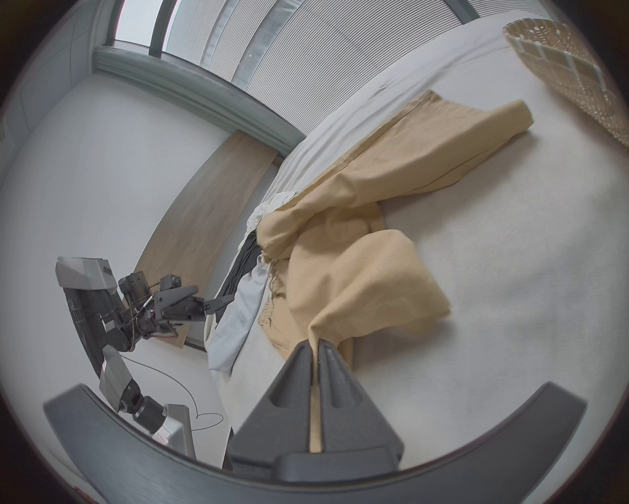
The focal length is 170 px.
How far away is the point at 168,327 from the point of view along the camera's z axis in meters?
0.224

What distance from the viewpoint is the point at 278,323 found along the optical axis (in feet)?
0.815

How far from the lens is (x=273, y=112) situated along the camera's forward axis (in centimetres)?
104.2

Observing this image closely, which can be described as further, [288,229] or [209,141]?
[209,141]

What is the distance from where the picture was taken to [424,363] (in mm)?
92

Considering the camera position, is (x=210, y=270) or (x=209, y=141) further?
(x=209, y=141)

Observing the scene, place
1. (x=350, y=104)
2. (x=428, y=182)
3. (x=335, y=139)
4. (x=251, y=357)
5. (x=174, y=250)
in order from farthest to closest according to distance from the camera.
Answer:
1. (x=174, y=250)
2. (x=350, y=104)
3. (x=335, y=139)
4. (x=251, y=357)
5. (x=428, y=182)

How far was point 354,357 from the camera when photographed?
137 millimetres

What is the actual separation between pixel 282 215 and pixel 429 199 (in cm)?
16.6

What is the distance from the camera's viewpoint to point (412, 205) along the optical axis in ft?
0.521

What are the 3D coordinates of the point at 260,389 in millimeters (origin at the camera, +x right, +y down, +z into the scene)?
(-85, 218, 219)

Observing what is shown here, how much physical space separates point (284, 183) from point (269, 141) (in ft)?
2.389

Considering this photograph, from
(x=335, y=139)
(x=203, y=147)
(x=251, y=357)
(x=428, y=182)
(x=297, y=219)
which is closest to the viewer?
(x=428, y=182)

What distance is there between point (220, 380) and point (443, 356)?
0.519m

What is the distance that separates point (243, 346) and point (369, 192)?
39.1 cm

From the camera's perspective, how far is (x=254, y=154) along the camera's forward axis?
1.144 metres

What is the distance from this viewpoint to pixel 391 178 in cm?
13.3

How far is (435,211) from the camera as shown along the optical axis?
13.5 centimetres

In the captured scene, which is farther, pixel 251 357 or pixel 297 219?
pixel 251 357

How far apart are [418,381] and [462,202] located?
0.476 feet

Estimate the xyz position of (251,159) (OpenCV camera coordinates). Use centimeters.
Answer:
(-45.9, -68.6, 112.2)

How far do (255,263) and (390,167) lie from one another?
0.402 meters

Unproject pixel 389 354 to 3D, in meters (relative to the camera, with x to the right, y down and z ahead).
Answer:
(0.060, 0.081, 0.116)
